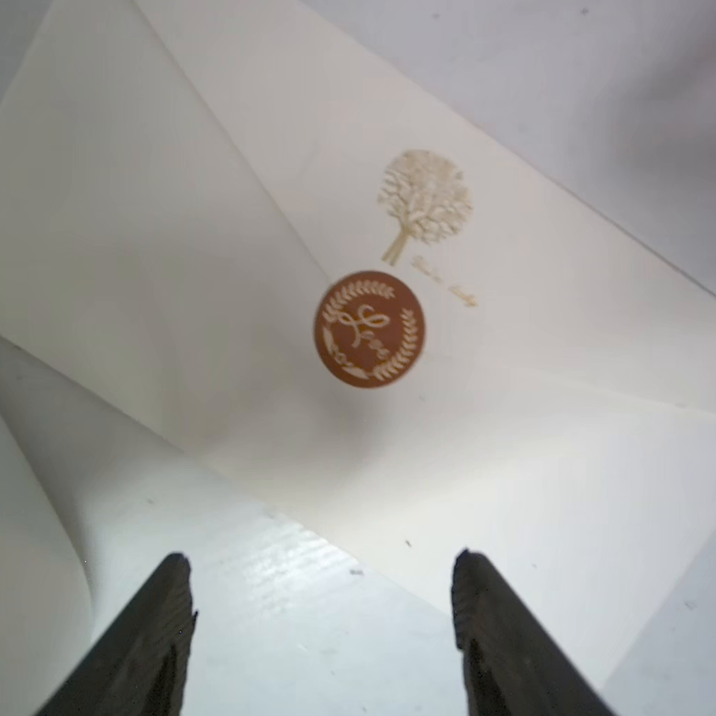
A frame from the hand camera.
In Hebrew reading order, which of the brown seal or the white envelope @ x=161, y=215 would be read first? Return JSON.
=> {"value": "the brown seal"}
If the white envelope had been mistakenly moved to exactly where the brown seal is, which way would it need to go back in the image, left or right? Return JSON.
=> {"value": "left"}
